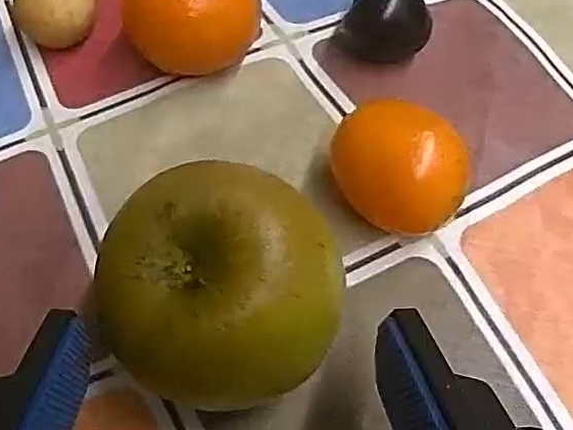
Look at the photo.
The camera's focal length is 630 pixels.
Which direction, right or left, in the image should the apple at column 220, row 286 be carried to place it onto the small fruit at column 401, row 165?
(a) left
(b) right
b
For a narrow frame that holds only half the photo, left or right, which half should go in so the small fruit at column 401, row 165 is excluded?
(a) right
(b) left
b
